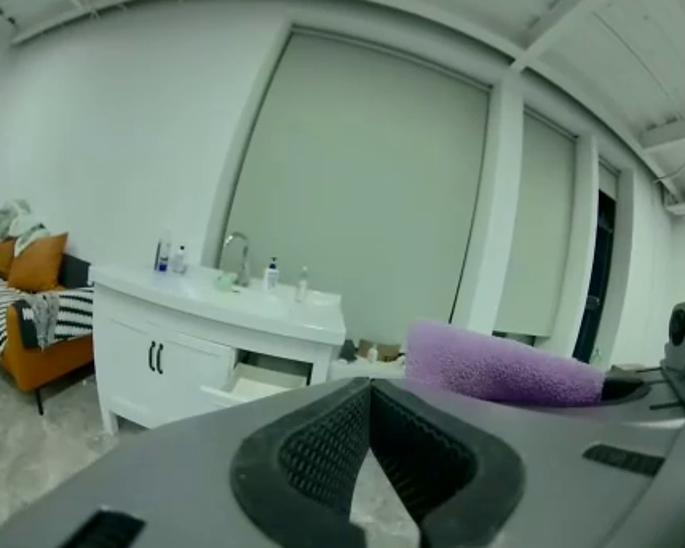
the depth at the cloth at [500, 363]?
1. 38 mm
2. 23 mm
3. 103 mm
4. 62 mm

3

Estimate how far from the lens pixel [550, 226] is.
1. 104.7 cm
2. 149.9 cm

2

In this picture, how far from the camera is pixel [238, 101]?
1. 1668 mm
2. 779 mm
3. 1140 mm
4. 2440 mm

3

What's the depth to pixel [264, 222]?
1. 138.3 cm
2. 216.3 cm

1

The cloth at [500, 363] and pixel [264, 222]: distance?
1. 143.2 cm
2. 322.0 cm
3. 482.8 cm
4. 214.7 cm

1

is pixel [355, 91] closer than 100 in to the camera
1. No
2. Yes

2

